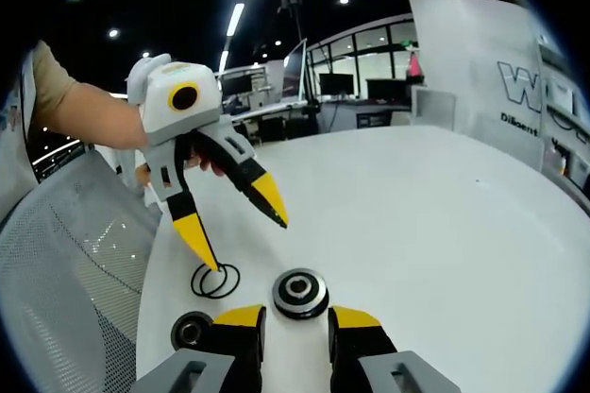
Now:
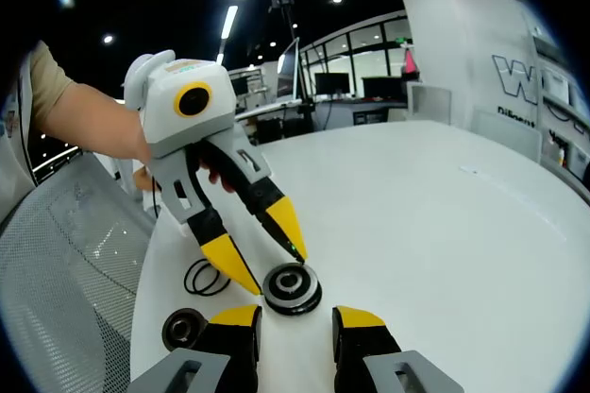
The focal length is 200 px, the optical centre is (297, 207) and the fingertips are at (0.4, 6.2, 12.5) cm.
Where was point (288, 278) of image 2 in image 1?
[297, 283]
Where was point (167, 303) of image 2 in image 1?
[173, 304]
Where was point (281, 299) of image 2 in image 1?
[291, 304]
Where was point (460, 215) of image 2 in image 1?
[460, 223]
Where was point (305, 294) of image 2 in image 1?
[314, 299]
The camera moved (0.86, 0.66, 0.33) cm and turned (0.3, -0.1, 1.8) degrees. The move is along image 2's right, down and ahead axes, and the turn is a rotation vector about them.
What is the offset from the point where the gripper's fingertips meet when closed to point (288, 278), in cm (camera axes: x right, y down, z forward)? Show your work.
In image 1: (297, 283)
Lens distortion: small
Corrected for the turn = (297, 283) rotated by (-0.3, 0.1, -1.8) degrees = (300, 284)
Shift in x = 300 − 288 = 12 px
Pixels from centre = 300 − 297 = 3 px
Depth = (focal length × move right − pixels from centre × move ahead) / shift = (200 × 0.86 − 3 × 0.33) / 12 = (172 − 0.99) / 12 = 171.01 / 12 = 14.3 cm
Right of the camera ≈ -0.6 cm
Down from the camera ≈ 5.2 cm
From the fingertips = (right, down, depth) − fingertips = (-0.6, 5.2, 14.3) − (0.4, 6.2, 12.5) = (-1.0, -1.0, 1.8) cm
Would the fingertips close on that exact spot? no
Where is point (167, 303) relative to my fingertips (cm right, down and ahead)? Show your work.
In image 1: (173, 304)
Lens distortion: too large to triangulate
Depth ≈ 14.7 cm
Right of the camera ≈ -12.5 cm
Down from the camera ≈ 9.3 cm
From the fingertips = (right, down, depth) − fingertips = (-12.5, 9.3, 14.7) − (0.4, 6.2, 12.5) = (-12.9, 3.1, 2.2) cm
Would the fingertips close on that exact spot? no
